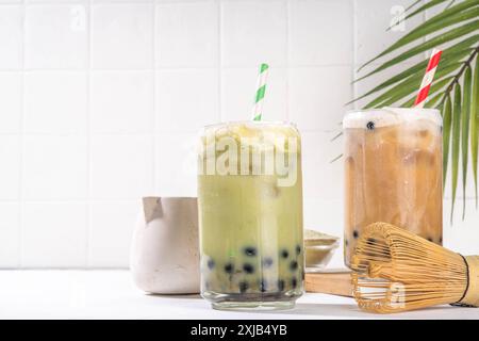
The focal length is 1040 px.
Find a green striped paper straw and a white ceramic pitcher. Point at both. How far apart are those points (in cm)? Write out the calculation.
Green striped paper straw: at (260, 92), depth ≈ 74.9 cm
White ceramic pitcher: at (166, 246), depth ≈ 81.3 cm
Difference across the image ≈ 13.7 cm
Depth difference = 81.3 - 74.9 = 6.4 cm
Distance = √(difference across the image² + depth difference²) = √(13.7² + 6.4²) = 15.1 cm
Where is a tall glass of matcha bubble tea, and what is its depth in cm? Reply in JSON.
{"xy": [251, 215], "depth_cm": 72.9}
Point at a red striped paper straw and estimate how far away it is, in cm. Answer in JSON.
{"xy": [428, 78], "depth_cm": 77.7}
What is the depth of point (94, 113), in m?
1.100
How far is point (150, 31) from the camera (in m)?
1.098
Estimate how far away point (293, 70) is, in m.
1.087
